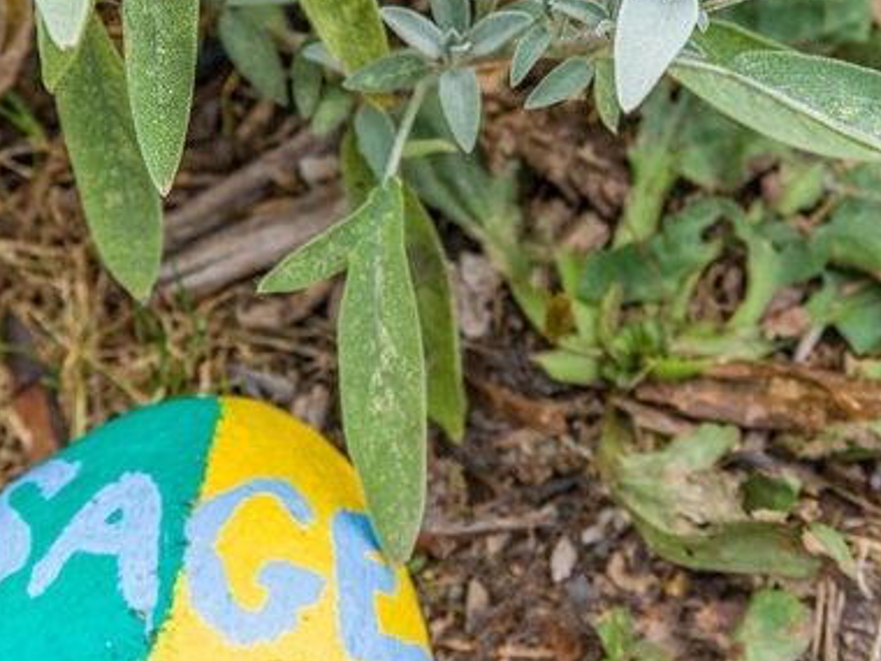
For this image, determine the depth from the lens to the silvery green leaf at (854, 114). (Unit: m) 0.421 m
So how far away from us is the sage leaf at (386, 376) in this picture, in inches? 18.7 in
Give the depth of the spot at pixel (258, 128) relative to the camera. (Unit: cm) 60.0 cm
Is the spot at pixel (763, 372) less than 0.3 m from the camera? no
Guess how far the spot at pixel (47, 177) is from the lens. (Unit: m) 0.589 m
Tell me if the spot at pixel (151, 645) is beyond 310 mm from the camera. yes
